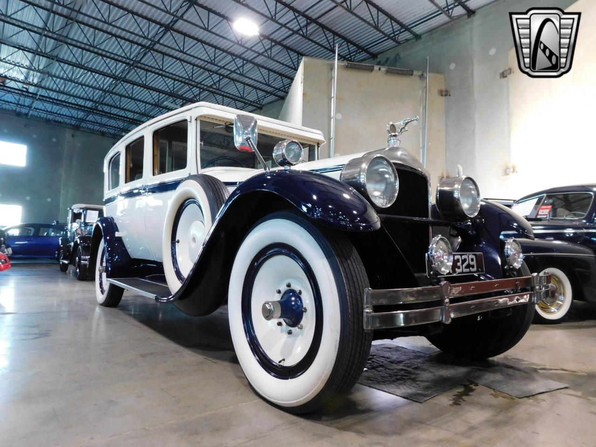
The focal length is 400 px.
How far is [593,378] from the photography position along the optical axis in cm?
229

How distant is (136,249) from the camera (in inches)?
152

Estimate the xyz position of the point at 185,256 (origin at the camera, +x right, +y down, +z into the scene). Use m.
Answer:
(-0.84, 0.25, 2.98)

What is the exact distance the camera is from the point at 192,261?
2.92 m

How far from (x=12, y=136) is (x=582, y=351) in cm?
2104

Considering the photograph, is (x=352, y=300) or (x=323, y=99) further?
(x=323, y=99)

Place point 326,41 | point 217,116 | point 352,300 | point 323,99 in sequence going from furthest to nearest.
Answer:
point 326,41 → point 323,99 → point 217,116 → point 352,300

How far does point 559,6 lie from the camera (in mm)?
7758

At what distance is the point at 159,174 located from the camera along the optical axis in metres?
3.46

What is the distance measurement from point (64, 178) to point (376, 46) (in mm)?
15360

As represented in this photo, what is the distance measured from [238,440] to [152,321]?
95.1 inches

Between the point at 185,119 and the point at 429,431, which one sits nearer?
the point at 429,431

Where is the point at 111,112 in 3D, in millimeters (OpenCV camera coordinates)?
(-8053, -4763, 17094)

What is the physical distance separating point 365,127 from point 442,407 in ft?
26.8

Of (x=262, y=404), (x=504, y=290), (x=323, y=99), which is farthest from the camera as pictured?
(x=323, y=99)

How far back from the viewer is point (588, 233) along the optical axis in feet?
14.5

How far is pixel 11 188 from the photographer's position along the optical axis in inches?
672

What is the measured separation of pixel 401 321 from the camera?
149 centimetres

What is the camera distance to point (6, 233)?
35.1 ft

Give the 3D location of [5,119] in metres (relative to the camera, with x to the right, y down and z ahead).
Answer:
(-12.69, -4.50, 17.23)

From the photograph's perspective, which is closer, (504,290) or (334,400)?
(334,400)

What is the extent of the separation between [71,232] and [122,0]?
5.62 metres

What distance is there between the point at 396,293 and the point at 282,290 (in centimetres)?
55
